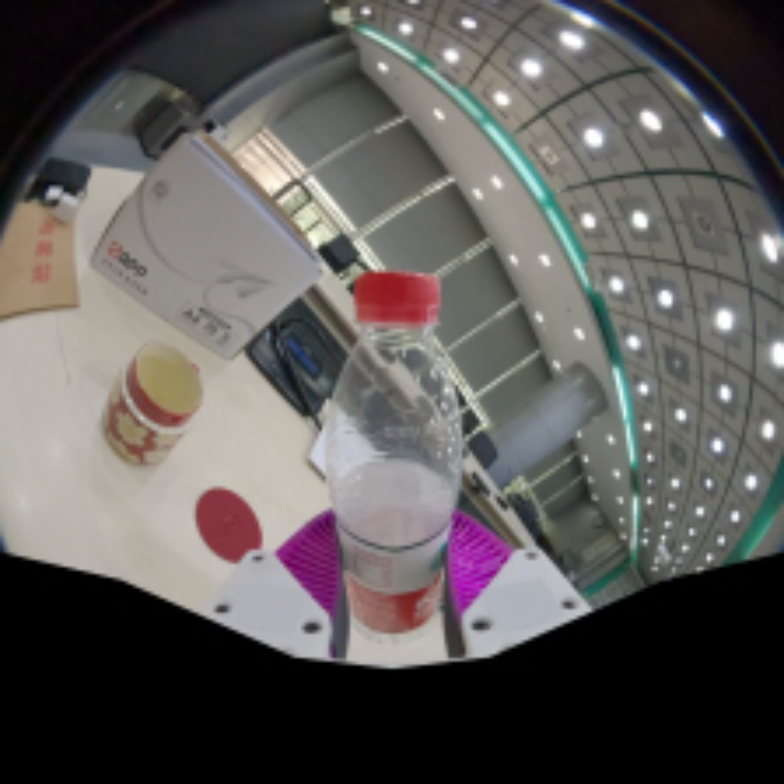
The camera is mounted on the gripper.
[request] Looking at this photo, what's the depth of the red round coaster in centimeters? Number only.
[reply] 27.4
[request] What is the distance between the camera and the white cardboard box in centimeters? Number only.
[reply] 29.2
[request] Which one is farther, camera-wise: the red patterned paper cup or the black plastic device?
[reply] black plastic device
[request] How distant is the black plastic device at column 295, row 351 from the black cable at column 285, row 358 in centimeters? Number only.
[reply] 3.7
